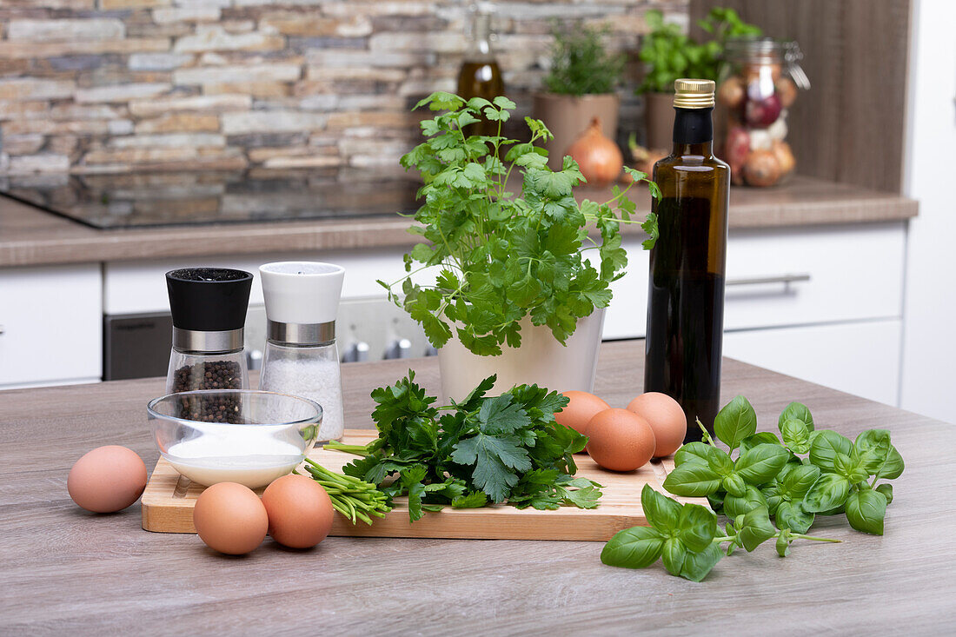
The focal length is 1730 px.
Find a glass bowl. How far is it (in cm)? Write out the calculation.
Position in the image: (235, 434)
Edge pixels: (154, 431), (316, 434)
Size in the image = sqrt((316 - 154)^2 + (434 - 431)^2) = 162 px
Physical size ≈ 11.2 cm
Depth = focal length * physical size / size in the image = 1730 * 11.2 / 162 = 119.6 cm
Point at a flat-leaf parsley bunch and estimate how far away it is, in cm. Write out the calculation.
Position in the image: (505, 232)
Edge pixels: (434, 93), (560, 341)
Size in the image = sqrt((560 - 434)^2 + (341 - 93)^2) = 278 px
Physical size ≈ 21.2 cm
Depth = focal length * physical size / size in the image = 1730 * 21.2 / 278 = 131.9 cm
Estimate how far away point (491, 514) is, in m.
1.187
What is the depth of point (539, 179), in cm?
128.8
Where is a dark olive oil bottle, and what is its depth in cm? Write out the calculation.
Position in the image: (687, 263)
Edge pixels: (687, 438), (693, 79)
Size in the image = sqrt((693 - 687)^2 + (438 - 79)^2) = 359 px
Physical size ≈ 27.6 cm
Depth = focal length * physical size / size in the image = 1730 * 27.6 / 359 = 133.0 cm
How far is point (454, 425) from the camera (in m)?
1.190
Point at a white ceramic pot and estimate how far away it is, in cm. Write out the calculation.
Position in the image: (526, 361)
Edge pixels: (441, 374), (599, 348)
Size in the image = sqrt((599 - 441)^2 + (374 - 348)^2) = 160 px
Physical size ≈ 12.4 cm
Depth = focal length * physical size / size in the image = 1730 * 12.4 / 160 = 134.1 cm
